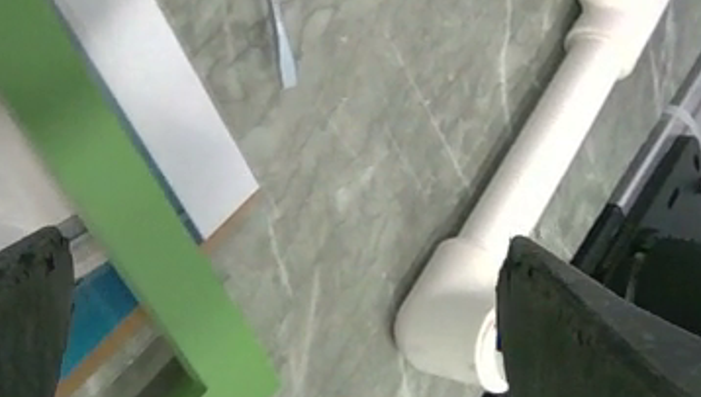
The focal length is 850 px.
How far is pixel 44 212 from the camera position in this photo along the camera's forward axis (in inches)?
8.77

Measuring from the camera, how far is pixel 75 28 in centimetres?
22.1

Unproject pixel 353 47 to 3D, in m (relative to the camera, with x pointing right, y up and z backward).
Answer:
(0.001, 0.055, -0.306)

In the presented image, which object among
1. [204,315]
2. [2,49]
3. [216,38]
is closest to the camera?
[2,49]

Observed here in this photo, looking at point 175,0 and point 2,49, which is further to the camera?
point 175,0

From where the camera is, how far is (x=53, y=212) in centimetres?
22.4

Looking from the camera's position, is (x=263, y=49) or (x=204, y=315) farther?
(x=263, y=49)

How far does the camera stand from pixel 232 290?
0.28 meters

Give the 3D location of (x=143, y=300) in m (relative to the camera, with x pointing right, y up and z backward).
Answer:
(-0.055, -0.027, -0.226)

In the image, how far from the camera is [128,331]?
24.8cm

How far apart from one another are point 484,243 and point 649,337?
23.6 cm

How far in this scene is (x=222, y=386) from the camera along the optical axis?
0.25 m

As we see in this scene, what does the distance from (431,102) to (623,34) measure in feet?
0.36

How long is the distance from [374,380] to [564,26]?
0.635 feet

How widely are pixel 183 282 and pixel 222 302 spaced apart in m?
0.02

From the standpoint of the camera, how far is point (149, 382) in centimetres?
25.8

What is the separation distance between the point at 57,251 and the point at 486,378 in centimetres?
19.8

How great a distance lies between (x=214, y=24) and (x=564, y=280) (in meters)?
0.17

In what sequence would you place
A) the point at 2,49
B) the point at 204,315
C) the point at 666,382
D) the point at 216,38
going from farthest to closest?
the point at 216,38
the point at 204,315
the point at 2,49
the point at 666,382

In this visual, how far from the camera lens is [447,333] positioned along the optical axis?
0.31 metres

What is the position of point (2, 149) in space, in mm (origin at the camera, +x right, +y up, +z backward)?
(-89, 13, -213)

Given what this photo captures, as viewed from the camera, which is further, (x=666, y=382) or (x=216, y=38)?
(x=216, y=38)

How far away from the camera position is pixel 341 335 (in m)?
0.32
